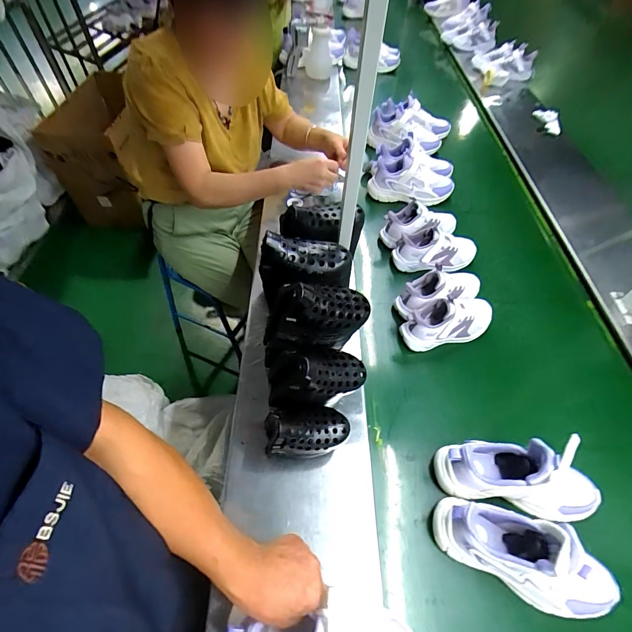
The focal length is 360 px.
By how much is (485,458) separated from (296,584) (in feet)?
1.222

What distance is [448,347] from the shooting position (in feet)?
2.522

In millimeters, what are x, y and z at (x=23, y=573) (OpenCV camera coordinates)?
(-152, 133, 184)

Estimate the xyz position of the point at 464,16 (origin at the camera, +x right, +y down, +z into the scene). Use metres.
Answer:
(0.632, -1.278, 1.515)

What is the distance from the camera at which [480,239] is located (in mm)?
960

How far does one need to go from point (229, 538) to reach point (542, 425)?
0.608 m

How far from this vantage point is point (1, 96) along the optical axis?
1.779 meters

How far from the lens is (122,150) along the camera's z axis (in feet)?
5.390

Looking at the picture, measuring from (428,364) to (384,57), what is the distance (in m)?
1.251

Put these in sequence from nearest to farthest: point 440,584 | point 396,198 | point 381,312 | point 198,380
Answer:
1. point 440,584
2. point 381,312
3. point 396,198
4. point 198,380

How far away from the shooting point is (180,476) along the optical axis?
0.347m

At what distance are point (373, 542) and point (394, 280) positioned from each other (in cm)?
59.0

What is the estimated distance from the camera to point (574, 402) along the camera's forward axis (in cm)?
69.9

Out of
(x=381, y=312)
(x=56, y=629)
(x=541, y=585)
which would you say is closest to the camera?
(x=56, y=629)

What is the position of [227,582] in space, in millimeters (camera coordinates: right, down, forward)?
(-90, 270, 361)

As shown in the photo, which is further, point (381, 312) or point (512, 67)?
point (512, 67)

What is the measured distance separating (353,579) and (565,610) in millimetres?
292

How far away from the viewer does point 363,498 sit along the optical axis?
1.839 ft

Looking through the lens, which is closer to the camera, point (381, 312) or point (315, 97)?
point (381, 312)

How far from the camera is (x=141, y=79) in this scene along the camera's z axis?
2.545 feet

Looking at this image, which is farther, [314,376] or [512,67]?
[512,67]

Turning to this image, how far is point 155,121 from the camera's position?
2.507 feet

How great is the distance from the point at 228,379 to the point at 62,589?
50.97 inches
